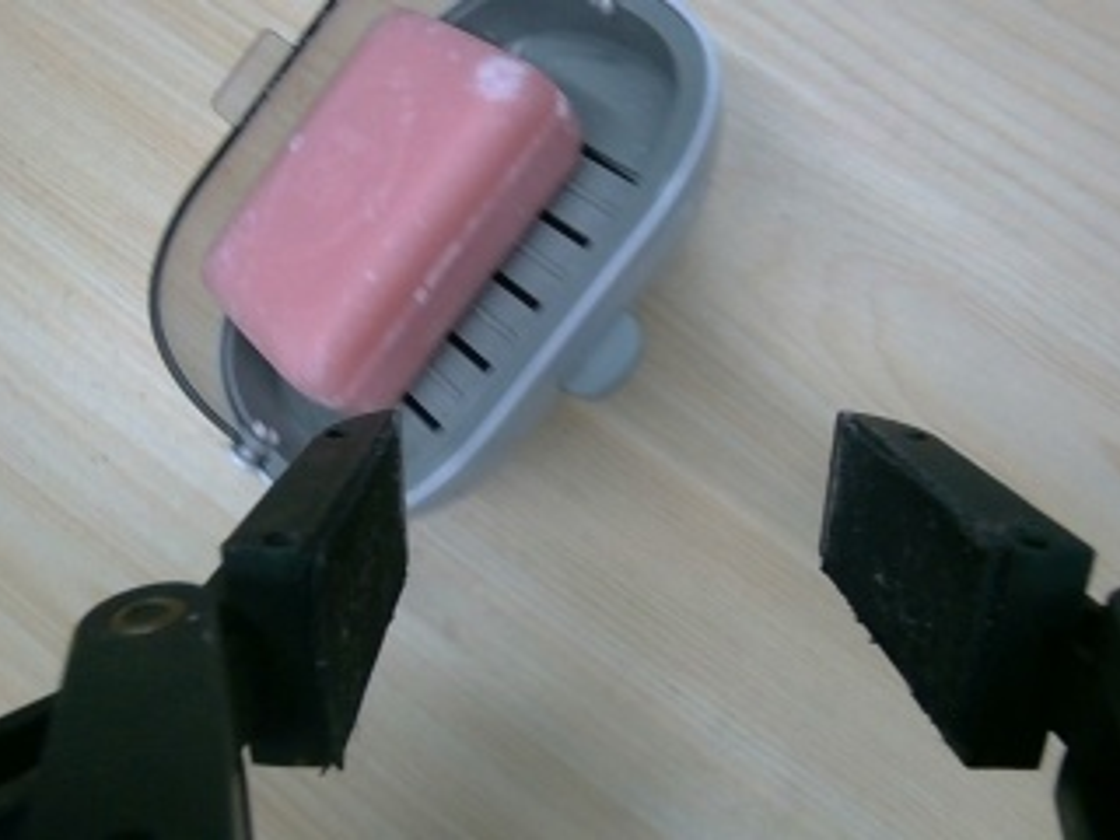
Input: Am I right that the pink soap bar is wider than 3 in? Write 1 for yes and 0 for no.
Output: 0
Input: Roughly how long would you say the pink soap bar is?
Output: approx. 3.0 in
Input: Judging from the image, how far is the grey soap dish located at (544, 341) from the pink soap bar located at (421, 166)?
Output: approx. 1.7 in
